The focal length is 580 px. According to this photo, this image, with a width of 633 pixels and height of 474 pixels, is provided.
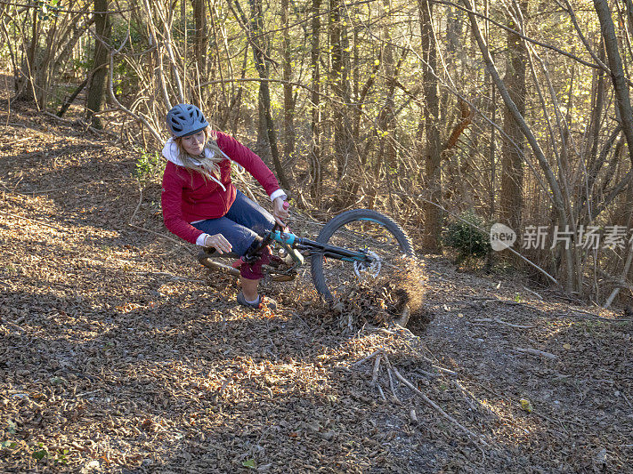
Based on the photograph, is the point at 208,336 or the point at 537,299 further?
the point at 537,299

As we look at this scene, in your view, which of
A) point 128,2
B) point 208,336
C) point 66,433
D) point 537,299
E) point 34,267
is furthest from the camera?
point 128,2

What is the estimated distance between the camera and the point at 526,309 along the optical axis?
5.13m

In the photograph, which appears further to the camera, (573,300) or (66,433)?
(573,300)

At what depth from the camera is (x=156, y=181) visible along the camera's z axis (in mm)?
6772

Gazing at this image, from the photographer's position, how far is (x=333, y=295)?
421cm

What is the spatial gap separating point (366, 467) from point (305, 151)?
7634mm

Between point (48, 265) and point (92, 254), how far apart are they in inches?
21.2

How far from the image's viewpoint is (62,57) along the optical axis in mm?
10185

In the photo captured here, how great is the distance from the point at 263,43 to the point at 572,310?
19.3ft

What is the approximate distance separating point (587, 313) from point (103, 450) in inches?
167

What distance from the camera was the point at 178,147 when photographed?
389cm

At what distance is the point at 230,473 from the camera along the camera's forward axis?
2.60 meters

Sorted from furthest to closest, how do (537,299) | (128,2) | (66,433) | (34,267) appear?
(128,2) → (537,299) → (34,267) → (66,433)

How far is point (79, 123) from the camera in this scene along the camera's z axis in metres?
8.86

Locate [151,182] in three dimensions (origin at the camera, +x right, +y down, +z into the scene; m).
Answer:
(-1.90, -0.63, 6.75)

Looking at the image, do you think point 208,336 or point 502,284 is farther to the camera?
point 502,284

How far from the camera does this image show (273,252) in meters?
4.45

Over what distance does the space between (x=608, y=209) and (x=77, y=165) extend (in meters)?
6.91

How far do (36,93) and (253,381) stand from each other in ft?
26.6

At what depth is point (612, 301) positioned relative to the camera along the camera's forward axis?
739cm

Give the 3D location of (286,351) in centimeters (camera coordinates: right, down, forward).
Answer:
(-19, 73, 371)

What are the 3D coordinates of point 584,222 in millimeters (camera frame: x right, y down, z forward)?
(3501, -186, 7507)
